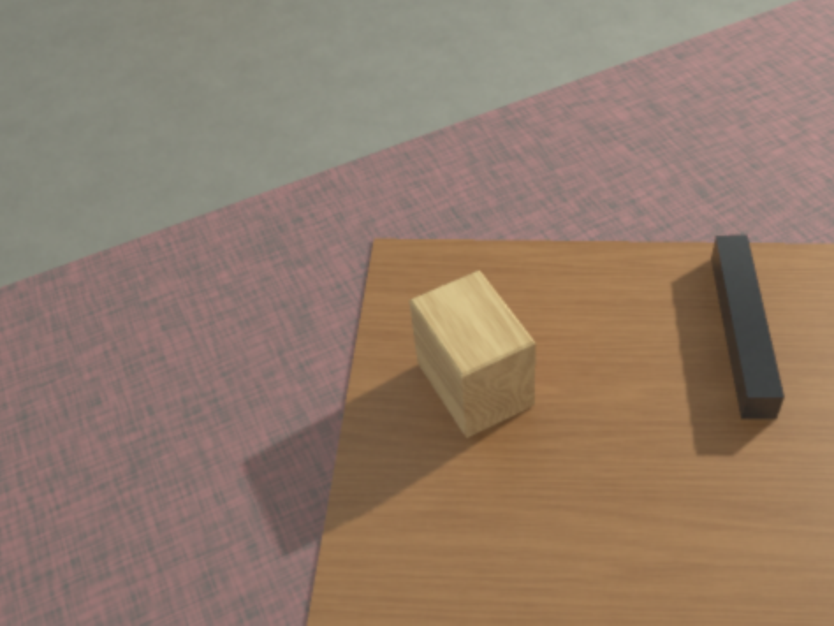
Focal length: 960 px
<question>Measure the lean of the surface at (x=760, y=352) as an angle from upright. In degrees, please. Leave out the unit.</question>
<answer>90</answer>
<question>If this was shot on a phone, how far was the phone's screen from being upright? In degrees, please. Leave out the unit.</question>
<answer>49</answer>
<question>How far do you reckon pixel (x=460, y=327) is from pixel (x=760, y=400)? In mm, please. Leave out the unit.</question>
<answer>130</answer>
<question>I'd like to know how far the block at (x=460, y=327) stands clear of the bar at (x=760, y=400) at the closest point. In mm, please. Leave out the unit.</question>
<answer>89</answer>
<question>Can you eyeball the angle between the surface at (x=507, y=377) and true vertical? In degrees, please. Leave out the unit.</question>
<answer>0</answer>
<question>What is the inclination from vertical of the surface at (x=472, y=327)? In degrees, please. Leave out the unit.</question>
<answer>90</answer>
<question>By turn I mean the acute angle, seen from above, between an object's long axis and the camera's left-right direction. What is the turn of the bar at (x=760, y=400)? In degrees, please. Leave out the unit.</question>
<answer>86</answer>
